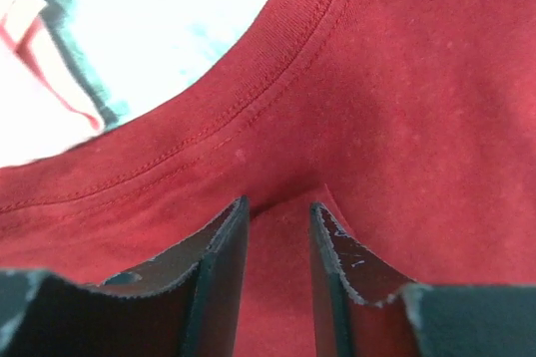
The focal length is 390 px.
the red cloth @ (418, 78) forward distance from tips along the gripper's axis (inches): 1.5
the red cloth @ (418, 78) left-right relation to gripper: right
